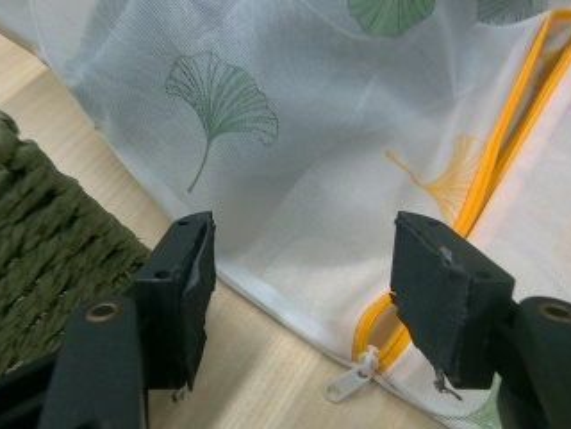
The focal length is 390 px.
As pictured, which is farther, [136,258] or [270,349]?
[270,349]

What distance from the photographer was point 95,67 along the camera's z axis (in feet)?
0.571

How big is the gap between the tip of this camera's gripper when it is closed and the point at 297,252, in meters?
0.074

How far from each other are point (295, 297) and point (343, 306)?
2.2cm

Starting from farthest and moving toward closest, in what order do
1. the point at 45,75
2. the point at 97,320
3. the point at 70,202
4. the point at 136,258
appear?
the point at 45,75 → the point at 136,258 → the point at 70,202 → the point at 97,320

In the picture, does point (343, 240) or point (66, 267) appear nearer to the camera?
point (66, 267)

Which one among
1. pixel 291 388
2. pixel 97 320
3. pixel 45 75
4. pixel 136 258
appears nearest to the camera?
pixel 97 320

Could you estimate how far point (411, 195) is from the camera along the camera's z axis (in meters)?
0.192

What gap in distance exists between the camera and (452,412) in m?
0.142

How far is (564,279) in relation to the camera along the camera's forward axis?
0.532 ft

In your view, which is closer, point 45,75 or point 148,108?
point 148,108

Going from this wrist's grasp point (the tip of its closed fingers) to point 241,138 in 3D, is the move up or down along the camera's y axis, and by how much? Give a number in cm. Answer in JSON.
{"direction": "up", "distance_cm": 4.0}

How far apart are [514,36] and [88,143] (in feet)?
0.870

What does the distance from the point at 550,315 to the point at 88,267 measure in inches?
4.38

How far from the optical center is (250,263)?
7.39 inches

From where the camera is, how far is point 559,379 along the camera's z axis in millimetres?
53

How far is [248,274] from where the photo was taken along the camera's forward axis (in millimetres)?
184

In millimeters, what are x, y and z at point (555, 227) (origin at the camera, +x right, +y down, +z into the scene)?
(120, 6, 175)

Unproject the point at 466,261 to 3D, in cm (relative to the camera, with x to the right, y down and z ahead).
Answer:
(3.5, 0.9, 7.7)

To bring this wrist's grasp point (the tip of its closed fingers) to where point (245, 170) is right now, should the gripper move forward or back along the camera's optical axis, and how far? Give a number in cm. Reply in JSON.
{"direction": "forward", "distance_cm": 5.9}

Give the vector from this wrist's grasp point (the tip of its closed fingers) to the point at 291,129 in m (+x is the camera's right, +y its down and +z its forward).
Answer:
(-0.003, -0.044, 0.055)

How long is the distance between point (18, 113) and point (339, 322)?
11.51 inches

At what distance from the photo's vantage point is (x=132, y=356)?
0.056 meters

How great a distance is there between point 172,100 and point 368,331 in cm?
12.9

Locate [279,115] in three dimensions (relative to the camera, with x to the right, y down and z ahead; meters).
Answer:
(-0.003, -0.042, 0.165)

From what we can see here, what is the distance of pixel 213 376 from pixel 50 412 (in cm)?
12.5

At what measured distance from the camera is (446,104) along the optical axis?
199 mm
